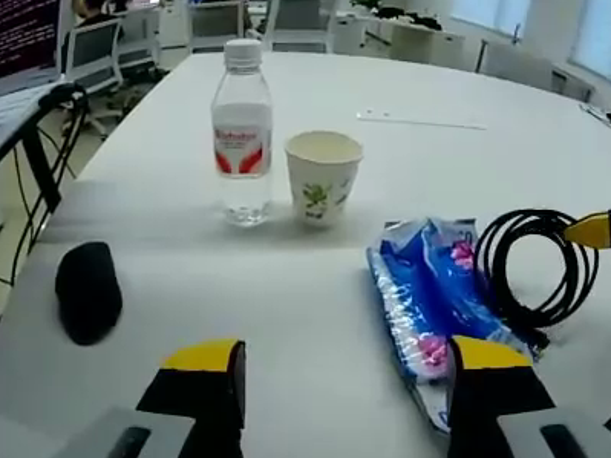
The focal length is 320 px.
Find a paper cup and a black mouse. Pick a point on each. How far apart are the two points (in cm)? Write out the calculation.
Paper cup: pixel (311, 173), depth ~ 28.6 cm
Black mouse: pixel (86, 287), depth ~ 19.8 cm
Offset across the image ~ 20.8 cm
Depth offset = 28.6 - 19.8 = 8.8 cm
Total distance = sqrt(offset across the image**2 + depth offset**2) = sqrt(20.8**2 + 8.8**2) = 22.6 cm
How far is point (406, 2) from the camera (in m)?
4.93
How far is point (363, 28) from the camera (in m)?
3.14
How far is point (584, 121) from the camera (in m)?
0.99
